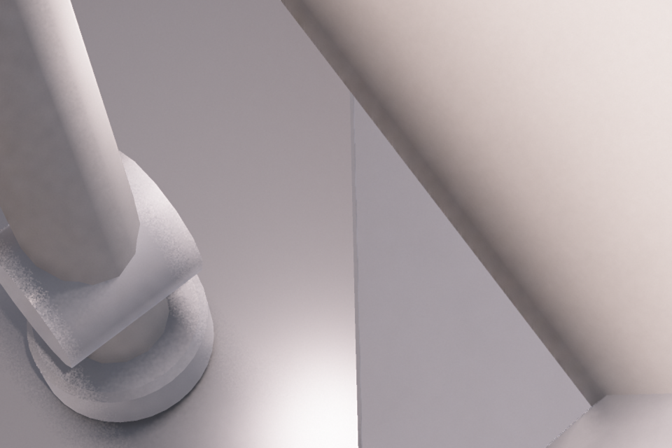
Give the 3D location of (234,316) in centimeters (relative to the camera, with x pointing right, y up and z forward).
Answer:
(-5.6, -5.1, 75.3)

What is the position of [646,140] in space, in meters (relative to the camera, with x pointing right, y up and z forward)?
(0.035, 0.010, 0.156)

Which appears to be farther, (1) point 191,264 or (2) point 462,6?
(1) point 191,264

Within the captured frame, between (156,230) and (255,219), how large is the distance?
150mm

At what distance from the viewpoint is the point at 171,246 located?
0.643 metres

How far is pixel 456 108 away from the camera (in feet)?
0.539

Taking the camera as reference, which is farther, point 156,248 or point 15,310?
point 15,310

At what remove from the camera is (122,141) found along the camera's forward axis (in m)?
0.813

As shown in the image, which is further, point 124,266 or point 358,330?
point 358,330

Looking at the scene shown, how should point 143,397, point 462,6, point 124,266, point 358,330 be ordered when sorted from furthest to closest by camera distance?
point 358,330 > point 143,397 > point 124,266 > point 462,6

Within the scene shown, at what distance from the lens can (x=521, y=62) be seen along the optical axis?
0.158m

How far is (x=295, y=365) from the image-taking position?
0.737 metres

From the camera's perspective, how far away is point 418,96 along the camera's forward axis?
0.168 metres

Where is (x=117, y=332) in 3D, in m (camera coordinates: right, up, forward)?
(-0.105, -0.052, 0.657)

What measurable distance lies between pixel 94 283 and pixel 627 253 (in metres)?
0.489

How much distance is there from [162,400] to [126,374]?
2.5cm

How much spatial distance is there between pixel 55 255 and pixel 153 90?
0.249 m

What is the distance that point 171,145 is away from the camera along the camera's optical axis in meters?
0.810

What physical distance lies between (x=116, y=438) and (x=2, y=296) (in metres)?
0.111

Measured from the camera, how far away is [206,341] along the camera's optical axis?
2.371ft

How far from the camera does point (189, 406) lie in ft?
2.388

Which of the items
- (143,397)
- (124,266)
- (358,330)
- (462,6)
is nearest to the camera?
(462,6)

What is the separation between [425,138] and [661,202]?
1.23 inches
